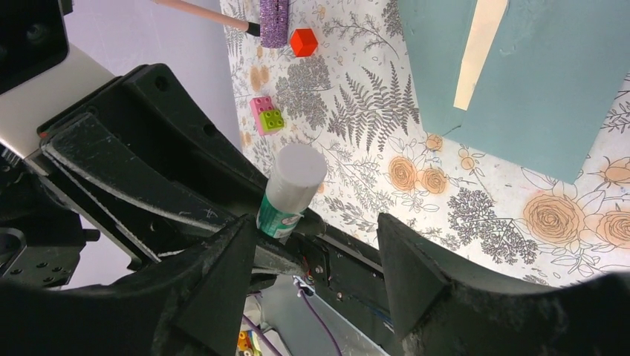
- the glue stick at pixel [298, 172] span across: 18 mm.
